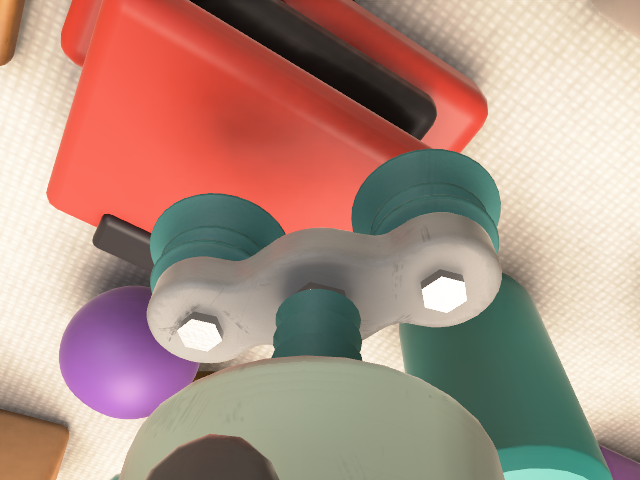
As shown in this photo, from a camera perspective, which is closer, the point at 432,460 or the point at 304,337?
the point at 432,460

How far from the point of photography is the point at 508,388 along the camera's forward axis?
196 millimetres

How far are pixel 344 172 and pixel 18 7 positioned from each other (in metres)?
0.119

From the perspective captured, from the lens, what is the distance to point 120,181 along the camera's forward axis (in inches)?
7.02

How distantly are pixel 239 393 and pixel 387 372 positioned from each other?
0.017 metres

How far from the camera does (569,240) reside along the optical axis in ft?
0.801

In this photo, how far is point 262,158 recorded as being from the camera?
0.161 metres

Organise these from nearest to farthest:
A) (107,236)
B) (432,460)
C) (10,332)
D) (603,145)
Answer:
(432,460) < (107,236) < (603,145) < (10,332)

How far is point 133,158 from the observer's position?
170mm

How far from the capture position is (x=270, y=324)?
0.116m

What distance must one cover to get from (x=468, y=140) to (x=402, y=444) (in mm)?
150

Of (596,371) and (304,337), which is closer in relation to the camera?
(304,337)

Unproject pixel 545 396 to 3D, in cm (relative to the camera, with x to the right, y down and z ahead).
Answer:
(7.5, 5.2, 19.5)

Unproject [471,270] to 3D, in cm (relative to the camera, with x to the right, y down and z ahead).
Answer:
(2.8, 0.6, 10.8)

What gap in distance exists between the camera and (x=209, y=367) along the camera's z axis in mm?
289

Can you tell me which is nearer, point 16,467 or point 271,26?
point 271,26

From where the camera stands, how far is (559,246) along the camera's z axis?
0.246m

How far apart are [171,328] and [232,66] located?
64 millimetres

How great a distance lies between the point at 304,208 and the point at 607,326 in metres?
0.177

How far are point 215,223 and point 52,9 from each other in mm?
117

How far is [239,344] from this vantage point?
0.119m

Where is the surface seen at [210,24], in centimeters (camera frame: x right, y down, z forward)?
(-2.6, -5.1, 13.9)

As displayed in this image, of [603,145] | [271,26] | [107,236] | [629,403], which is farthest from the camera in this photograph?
[629,403]
